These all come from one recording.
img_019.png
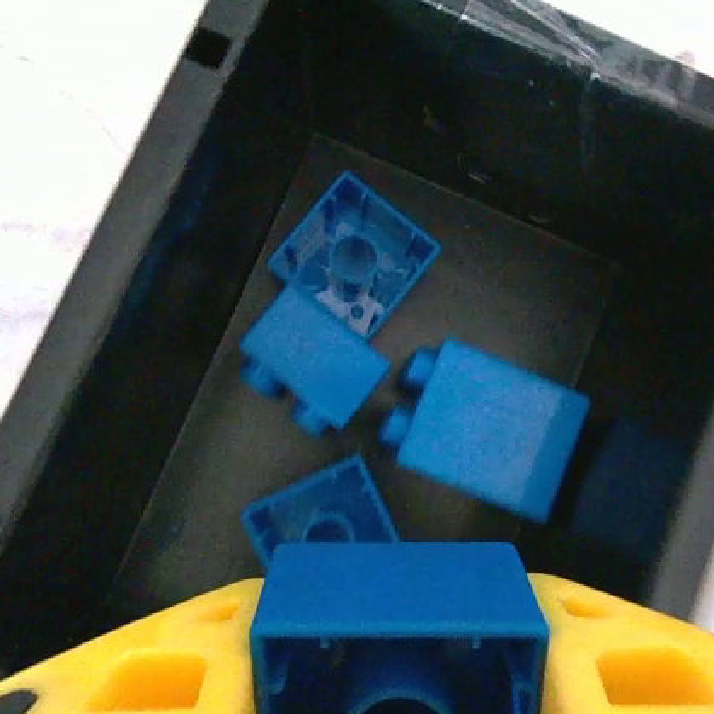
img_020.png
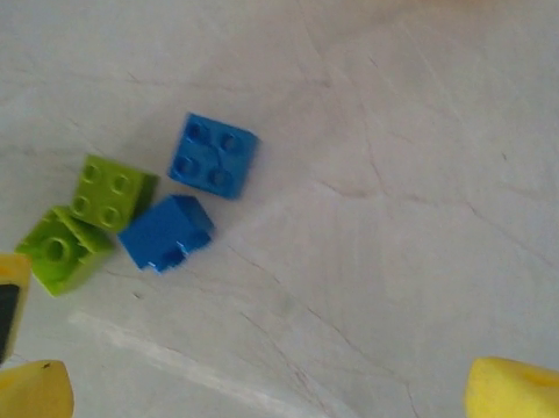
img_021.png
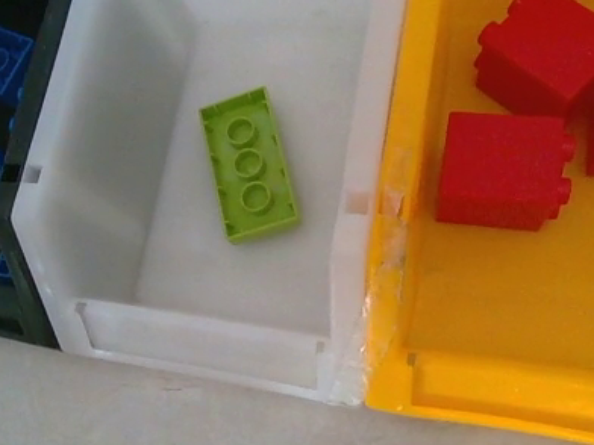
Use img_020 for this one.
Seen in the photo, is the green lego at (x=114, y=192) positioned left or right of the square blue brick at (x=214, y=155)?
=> left
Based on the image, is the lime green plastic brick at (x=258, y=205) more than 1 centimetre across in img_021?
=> yes
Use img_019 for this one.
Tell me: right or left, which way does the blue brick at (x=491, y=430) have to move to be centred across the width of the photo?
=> left
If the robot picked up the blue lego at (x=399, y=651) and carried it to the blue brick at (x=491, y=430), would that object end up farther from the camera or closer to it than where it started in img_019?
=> farther
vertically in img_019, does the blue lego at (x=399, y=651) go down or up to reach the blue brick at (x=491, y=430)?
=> up
